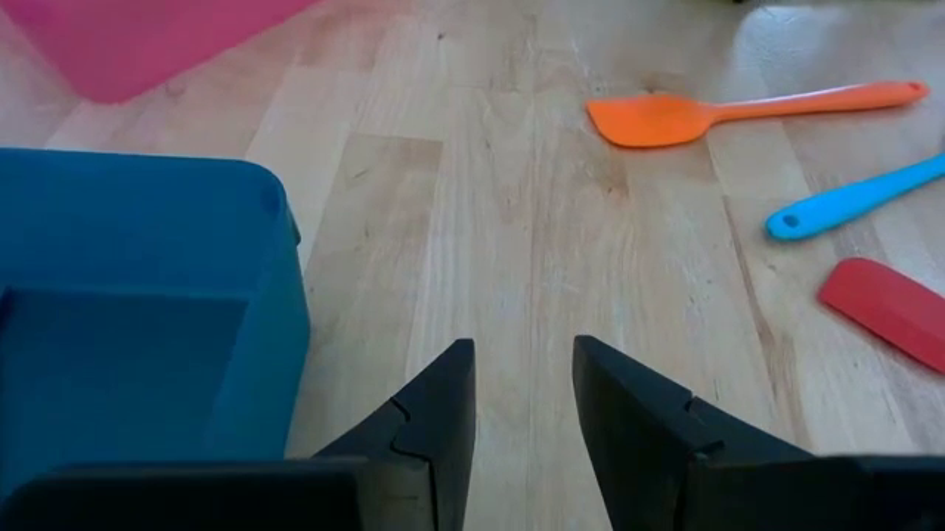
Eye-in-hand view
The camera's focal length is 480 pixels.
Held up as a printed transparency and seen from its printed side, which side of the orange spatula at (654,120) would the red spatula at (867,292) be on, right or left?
Right
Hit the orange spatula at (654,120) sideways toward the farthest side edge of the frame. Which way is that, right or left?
Left
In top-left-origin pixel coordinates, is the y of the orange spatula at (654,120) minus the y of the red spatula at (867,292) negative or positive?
Negative
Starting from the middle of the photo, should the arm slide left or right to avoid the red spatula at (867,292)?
Left
